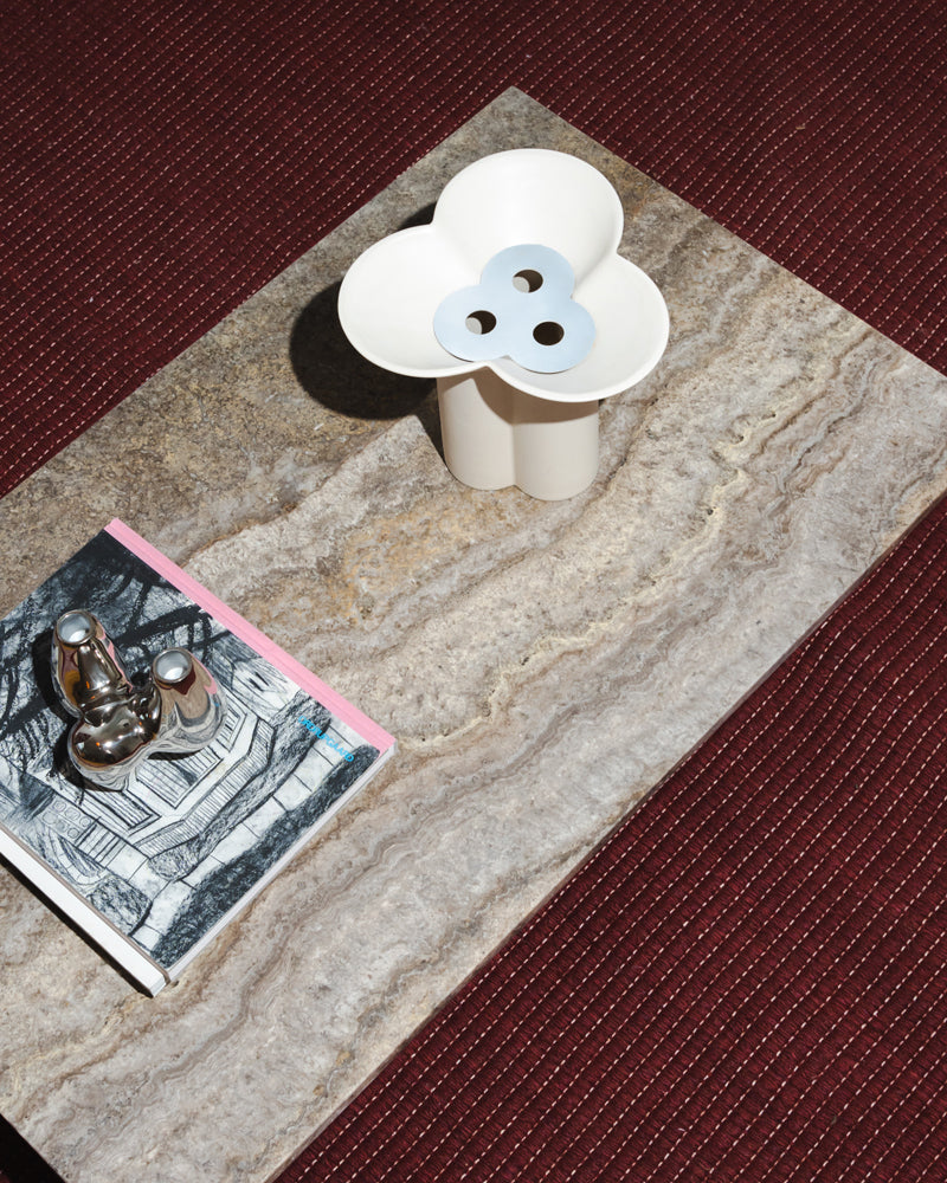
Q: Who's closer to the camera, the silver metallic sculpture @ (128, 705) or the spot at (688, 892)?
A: Closer: the silver metallic sculpture @ (128, 705)
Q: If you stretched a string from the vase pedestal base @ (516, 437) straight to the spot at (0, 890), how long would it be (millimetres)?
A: My estimate is 570 millimetres.
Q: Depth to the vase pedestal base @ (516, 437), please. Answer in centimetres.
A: Around 173.7 centimetres.
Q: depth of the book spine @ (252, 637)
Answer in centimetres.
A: Depth: 172.3 centimetres.
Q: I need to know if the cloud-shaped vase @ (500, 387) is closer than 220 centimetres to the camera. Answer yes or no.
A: yes
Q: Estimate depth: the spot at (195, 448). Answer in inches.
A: Close to 72.1 inches.
